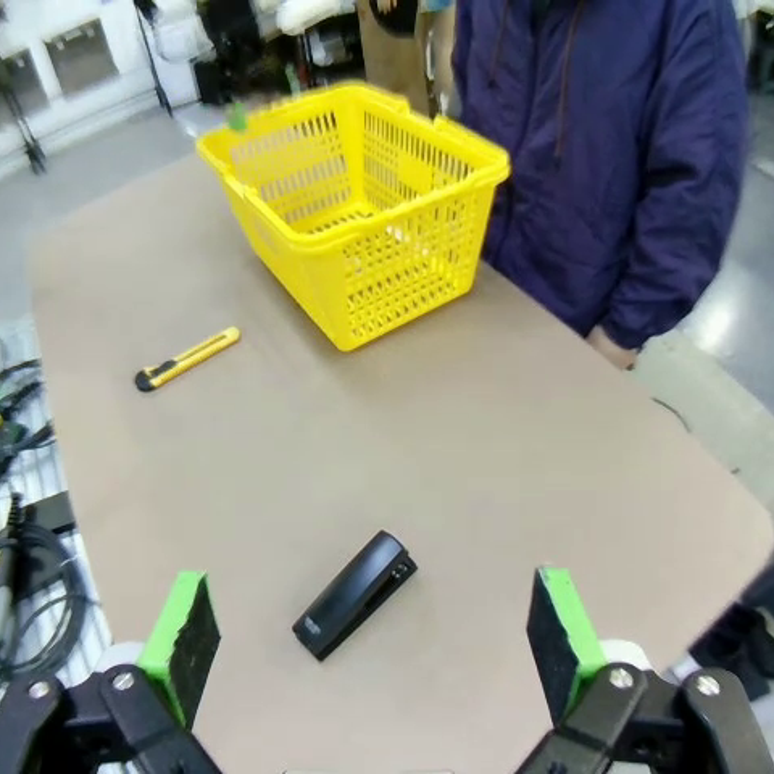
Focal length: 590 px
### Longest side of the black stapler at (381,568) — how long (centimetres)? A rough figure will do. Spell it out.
Eleven centimetres

